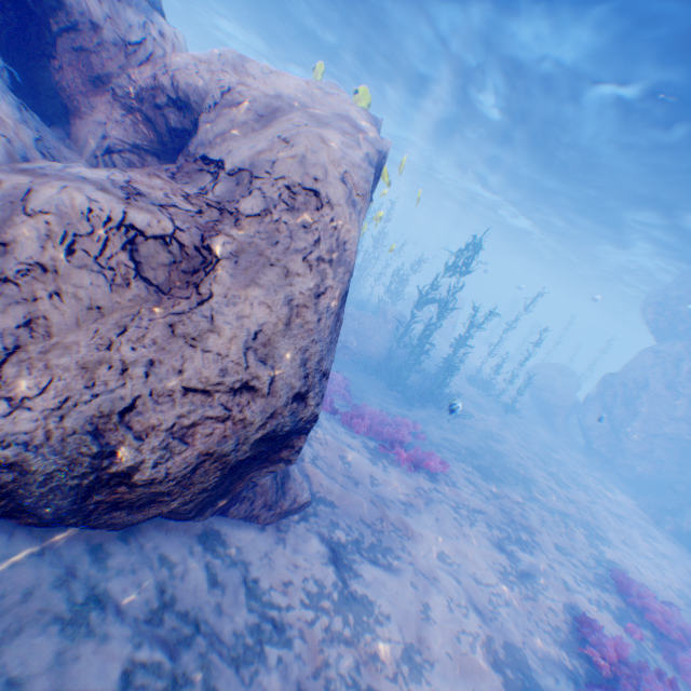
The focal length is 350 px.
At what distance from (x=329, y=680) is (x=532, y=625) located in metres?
5.11

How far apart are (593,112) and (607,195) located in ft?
23.5

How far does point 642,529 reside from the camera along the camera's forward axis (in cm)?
1550

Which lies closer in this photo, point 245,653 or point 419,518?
point 245,653

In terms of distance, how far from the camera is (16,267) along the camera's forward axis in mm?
3023

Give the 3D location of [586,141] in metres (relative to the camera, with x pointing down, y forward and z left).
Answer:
(-8.65, 14.68, -10.25)

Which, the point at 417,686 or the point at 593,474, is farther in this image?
the point at 593,474

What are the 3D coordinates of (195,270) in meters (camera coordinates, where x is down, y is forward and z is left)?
(-0.78, 3.61, 1.56)

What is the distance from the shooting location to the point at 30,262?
10.0ft

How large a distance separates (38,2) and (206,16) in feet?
102

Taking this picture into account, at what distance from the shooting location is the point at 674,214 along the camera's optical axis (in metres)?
16.3

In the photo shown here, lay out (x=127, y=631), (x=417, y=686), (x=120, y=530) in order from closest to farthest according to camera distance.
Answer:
1. (x=127, y=631)
2. (x=120, y=530)
3. (x=417, y=686)

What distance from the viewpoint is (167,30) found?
5391 millimetres

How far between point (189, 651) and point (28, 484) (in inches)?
87.7

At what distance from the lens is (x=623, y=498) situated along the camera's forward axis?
18156 millimetres

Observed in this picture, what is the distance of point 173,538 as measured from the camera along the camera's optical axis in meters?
4.04

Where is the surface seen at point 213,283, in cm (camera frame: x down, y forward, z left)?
(-63, 350, 134)

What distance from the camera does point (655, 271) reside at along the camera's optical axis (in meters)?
24.9

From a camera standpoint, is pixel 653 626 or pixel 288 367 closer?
pixel 288 367

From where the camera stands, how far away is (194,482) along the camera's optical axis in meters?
3.44

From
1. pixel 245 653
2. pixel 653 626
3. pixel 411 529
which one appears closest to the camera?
pixel 245 653

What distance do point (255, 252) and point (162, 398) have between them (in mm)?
1737

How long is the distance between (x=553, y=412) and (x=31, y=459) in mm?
27473
